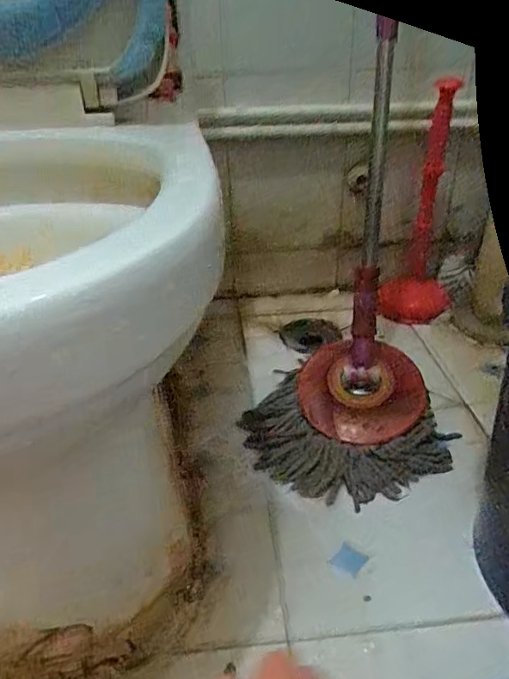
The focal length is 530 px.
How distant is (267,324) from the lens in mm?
949

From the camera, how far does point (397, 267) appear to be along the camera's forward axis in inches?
36.41

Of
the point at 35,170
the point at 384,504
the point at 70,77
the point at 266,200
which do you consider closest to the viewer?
the point at 70,77

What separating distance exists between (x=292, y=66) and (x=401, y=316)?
0.442 meters

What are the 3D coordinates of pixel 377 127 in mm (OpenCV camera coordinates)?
(134, -232, 585)

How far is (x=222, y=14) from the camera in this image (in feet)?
1.976

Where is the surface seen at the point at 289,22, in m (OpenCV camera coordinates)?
(0.045, -0.409, 0.689)

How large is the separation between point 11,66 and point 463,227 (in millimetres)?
730

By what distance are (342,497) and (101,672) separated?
0.295 m

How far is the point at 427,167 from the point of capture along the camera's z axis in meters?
0.806

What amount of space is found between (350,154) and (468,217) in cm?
23.7

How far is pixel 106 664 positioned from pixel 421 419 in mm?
438

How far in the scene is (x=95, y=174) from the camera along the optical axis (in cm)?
55.1

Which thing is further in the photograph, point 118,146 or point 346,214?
point 346,214

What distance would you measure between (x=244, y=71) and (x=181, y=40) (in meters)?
0.171

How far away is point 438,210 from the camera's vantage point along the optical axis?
2.921 ft

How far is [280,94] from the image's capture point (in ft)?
2.534

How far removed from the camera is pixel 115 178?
0.564 m

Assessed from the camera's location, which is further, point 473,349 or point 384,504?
point 473,349

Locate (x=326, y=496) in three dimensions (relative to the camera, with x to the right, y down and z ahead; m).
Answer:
(0.082, 0.178, 0.607)

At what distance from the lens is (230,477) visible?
0.636m

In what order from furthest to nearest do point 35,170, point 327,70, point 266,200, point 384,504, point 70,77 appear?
point 266,200 → point 327,70 → point 384,504 → point 35,170 → point 70,77

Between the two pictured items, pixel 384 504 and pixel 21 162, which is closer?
pixel 21 162
